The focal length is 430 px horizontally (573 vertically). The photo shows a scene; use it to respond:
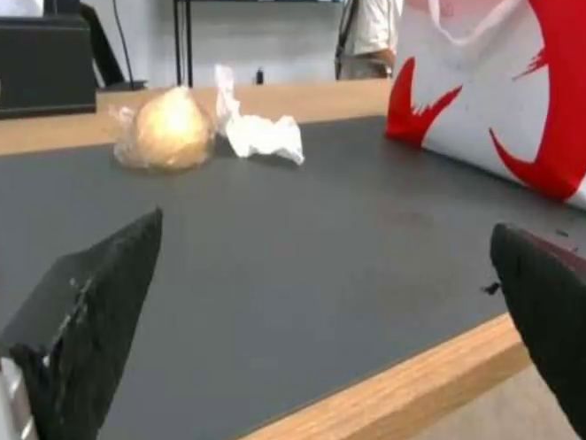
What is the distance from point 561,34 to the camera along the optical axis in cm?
38.9

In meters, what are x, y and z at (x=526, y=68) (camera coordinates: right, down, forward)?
(0.224, -0.109, 0.416)

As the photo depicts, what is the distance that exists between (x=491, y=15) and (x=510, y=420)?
1232 millimetres

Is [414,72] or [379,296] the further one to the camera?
[414,72]

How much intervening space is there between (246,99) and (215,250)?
1.421 ft

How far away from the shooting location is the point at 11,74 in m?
0.56

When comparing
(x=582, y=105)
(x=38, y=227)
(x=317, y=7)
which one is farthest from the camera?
(x=317, y=7)

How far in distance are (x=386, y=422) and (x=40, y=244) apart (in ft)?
0.88

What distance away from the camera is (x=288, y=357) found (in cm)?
24.6

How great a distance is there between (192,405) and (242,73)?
3.16 metres

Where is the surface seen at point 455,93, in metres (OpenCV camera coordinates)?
(0.184, -0.108, 0.492)

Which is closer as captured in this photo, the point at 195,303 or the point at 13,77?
the point at 195,303

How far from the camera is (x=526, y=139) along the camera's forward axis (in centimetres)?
44.2

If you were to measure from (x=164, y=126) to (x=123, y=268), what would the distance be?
0.35 m

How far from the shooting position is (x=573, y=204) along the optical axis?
1.428ft

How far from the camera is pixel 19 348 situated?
7.8 centimetres

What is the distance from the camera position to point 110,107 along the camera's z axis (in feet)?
2.09

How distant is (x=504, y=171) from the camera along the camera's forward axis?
1.567 ft

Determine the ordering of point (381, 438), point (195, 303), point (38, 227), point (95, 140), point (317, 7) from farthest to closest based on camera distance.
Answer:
point (317, 7) > point (95, 140) > point (38, 227) > point (195, 303) > point (381, 438)

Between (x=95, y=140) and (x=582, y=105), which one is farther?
(x=95, y=140)

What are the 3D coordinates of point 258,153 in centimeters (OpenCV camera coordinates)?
(-4.1, -5.9, 51.0)

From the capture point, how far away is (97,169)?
44.6 cm

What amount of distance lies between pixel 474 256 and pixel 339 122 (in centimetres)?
33.9
